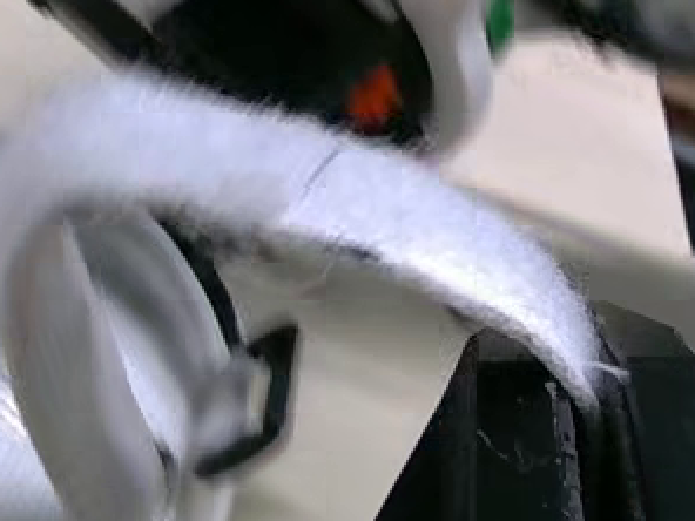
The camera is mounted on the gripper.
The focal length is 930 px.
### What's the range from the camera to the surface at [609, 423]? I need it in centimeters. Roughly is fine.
7 cm.

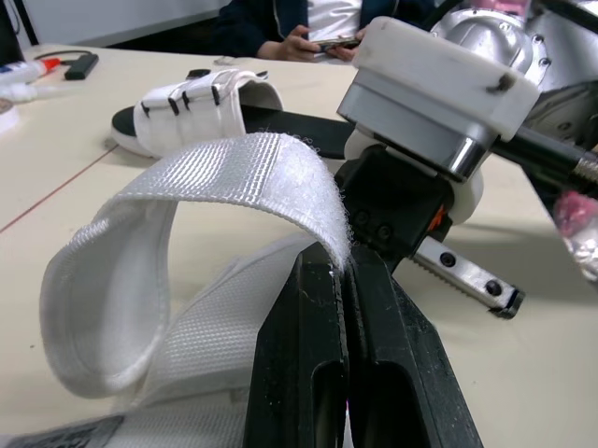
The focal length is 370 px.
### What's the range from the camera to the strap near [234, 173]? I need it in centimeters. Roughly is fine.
8 cm.

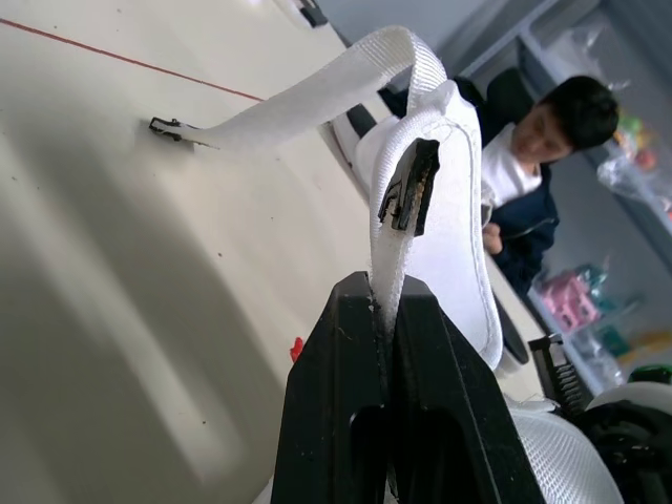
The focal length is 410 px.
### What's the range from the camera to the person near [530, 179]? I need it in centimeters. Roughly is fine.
116 cm.

